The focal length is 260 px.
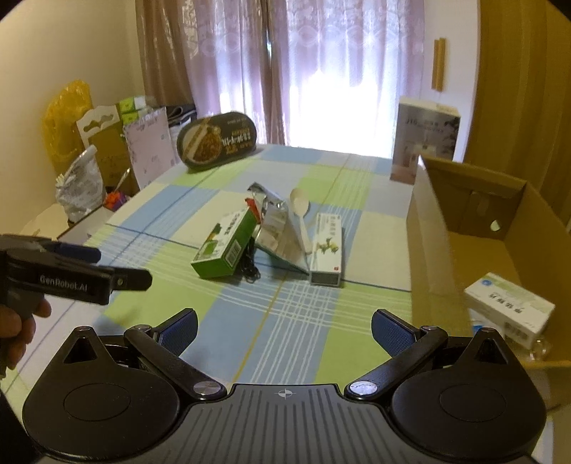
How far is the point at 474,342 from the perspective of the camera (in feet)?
0.218

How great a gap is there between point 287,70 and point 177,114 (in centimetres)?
69.3

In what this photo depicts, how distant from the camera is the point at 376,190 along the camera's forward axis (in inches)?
20.56

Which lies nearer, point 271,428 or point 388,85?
point 271,428

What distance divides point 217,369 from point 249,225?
0.210m

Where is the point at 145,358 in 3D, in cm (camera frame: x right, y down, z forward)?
(-3.9, 3.1, 6.4)

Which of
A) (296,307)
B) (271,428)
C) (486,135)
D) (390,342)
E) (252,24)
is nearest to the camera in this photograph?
(271,428)

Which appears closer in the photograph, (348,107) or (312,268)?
(312,268)

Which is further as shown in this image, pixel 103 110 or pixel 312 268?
pixel 103 110

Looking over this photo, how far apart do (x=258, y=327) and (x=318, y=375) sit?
89 mm

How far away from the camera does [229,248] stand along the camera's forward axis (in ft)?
1.120

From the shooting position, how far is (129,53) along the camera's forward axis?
53.30 inches

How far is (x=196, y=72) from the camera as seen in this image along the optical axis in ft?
4.544

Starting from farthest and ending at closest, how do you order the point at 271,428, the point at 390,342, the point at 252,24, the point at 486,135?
the point at 252,24
the point at 486,135
the point at 390,342
the point at 271,428

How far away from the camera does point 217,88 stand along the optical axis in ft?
4.653

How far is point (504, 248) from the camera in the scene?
1.190 ft

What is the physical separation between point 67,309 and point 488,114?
3.197 feet

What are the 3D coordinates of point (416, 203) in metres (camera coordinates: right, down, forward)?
(0.194, -0.063, 0.354)

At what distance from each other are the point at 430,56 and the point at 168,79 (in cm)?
163.8

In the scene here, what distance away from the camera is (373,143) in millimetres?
1372

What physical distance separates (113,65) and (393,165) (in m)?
1.980

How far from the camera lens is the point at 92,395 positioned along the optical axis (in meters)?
0.042

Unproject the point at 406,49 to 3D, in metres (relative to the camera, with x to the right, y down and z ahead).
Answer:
(0.628, -1.009, 0.983)
